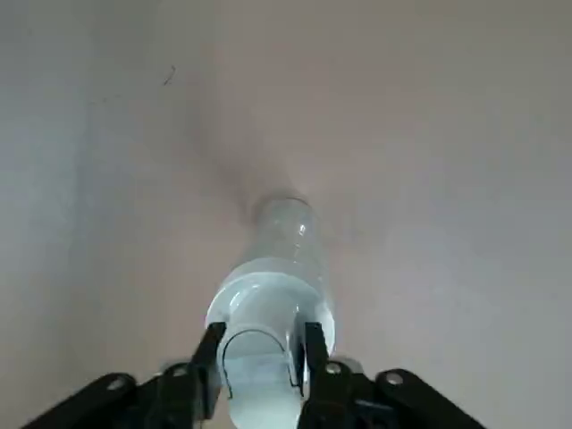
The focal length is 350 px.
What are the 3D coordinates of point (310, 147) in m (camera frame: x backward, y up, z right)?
(-0.358, 0.070, 0.024)

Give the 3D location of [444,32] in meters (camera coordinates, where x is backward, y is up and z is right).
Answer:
(-0.329, 0.176, 0.151)

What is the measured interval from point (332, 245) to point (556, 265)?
241 mm

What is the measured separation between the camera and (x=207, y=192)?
373 millimetres

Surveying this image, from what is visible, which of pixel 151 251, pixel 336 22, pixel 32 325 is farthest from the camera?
pixel 32 325

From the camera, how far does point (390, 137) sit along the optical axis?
0.351 metres

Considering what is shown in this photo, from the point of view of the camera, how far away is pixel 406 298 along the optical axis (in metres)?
0.385

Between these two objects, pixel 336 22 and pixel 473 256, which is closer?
pixel 336 22

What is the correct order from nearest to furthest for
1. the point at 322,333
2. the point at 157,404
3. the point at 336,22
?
the point at 157,404 < the point at 322,333 < the point at 336,22

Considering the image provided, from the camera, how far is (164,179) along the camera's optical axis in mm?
372

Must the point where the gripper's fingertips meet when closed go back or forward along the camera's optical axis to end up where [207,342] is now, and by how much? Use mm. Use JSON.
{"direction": "back", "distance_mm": 24}

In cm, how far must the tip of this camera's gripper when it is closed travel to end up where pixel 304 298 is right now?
2.4

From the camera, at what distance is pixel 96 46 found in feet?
1.143

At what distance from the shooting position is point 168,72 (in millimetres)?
350

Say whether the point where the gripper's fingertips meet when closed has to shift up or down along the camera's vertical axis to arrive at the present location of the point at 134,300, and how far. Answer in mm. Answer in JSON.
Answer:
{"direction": "down", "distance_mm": 45}

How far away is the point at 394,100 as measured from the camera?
13.54 inches

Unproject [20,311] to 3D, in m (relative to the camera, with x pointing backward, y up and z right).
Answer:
(-0.414, -0.115, -0.322)

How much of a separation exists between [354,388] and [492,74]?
350 millimetres

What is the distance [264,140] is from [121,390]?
289 millimetres

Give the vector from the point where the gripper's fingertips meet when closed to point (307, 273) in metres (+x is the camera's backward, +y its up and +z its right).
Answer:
(-0.011, 0.027, 0.018)

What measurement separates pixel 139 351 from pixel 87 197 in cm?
19.4

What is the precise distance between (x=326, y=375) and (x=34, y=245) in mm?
421

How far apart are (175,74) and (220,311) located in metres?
0.280

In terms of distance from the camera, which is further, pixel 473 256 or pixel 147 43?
pixel 473 256

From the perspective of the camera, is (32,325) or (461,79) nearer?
(461,79)

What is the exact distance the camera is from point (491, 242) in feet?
1.205

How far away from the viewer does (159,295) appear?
400mm
